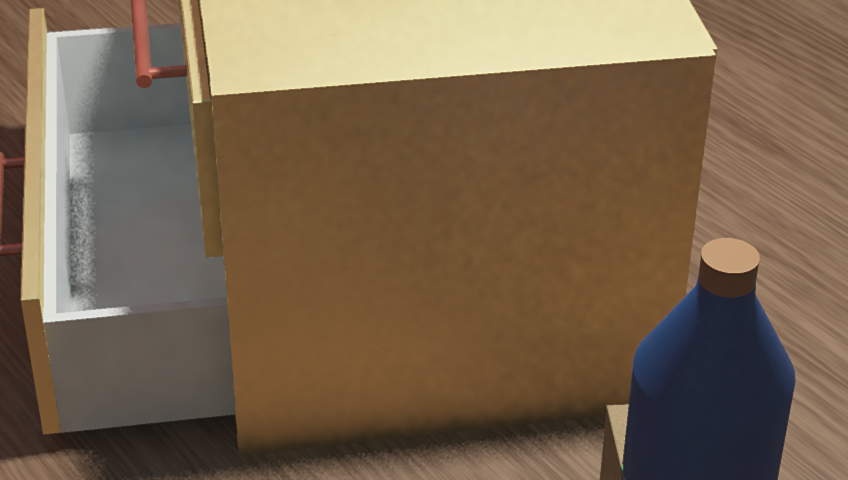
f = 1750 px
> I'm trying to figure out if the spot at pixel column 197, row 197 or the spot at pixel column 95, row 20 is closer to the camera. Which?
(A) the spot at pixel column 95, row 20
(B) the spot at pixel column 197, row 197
(B)
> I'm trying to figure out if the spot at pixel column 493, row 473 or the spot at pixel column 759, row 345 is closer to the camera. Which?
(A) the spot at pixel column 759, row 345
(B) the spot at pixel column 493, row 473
(A)
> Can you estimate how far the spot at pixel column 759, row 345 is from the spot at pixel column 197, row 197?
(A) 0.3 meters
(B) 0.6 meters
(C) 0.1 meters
(B)
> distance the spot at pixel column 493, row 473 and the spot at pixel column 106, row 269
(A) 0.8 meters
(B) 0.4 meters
(B)
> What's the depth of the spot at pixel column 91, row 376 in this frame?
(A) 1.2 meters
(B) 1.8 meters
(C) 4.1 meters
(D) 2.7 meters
(A)
